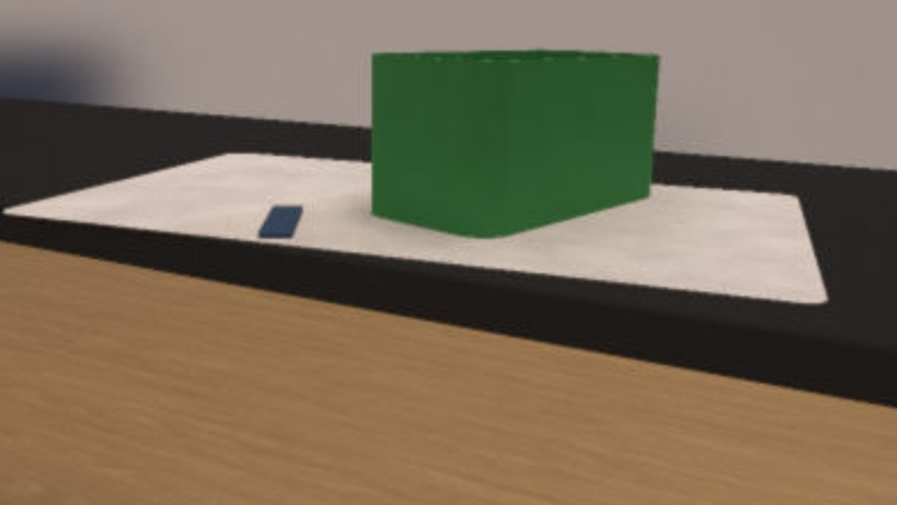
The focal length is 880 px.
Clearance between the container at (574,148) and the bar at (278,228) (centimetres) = 5
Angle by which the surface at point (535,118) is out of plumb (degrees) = 0
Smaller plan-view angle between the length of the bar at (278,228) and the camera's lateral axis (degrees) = 86
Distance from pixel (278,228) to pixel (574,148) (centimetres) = 21
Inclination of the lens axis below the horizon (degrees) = 15
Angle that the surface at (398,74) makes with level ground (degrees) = 90
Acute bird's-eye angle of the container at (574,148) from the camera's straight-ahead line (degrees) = 41
